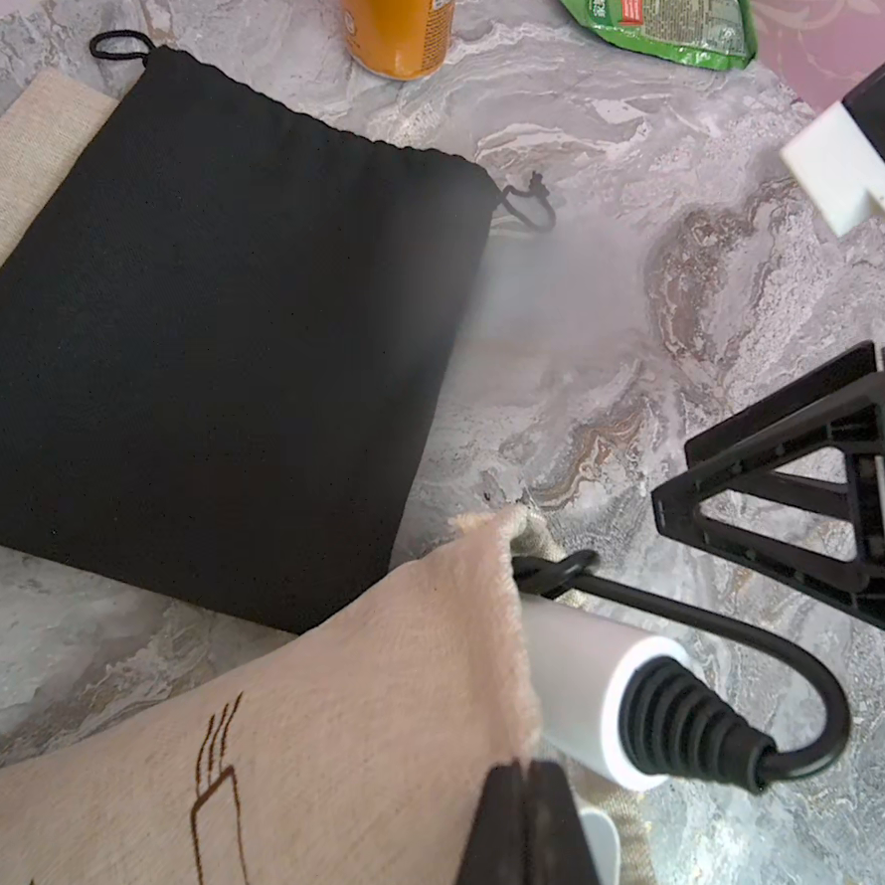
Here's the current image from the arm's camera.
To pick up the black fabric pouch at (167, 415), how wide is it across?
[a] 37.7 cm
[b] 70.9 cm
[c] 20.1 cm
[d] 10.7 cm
[c]
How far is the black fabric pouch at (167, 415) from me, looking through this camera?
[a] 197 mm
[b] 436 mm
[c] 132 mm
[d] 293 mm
[d]
